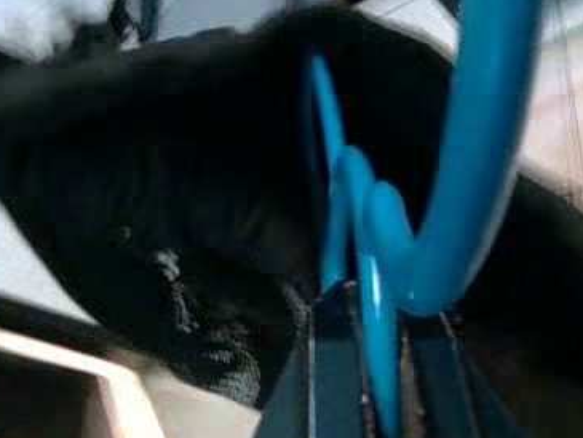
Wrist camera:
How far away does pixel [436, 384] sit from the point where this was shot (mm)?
Estimated at 76 millimetres.

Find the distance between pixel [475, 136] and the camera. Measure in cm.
Roughly 6.1 centimetres from the viewpoint.

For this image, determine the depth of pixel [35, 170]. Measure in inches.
Roughly 6.5 inches.

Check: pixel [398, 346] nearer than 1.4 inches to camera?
No

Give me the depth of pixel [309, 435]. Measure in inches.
About 2.8 inches from the camera.

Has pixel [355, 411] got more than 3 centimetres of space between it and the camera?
Yes

